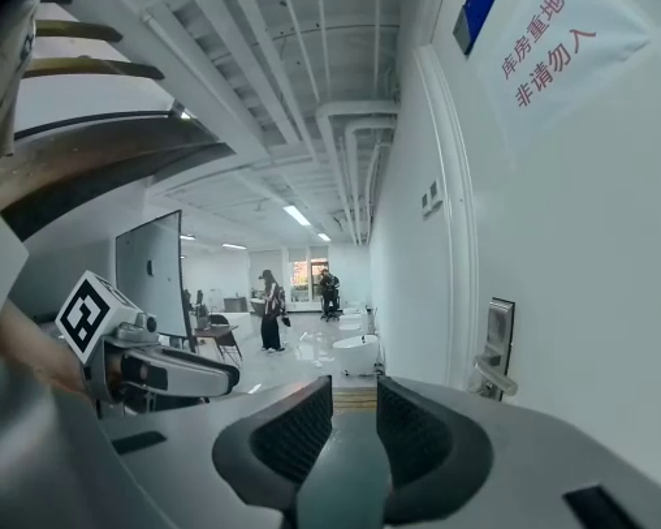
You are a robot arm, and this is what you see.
farthest of the surface at (417, 140) and the surface at (394, 385): The surface at (417, 140).
the surface at (436, 308) distance from the surface at (224, 266): 4.68 m.
the surface at (224, 266) depth: 4.37 m.
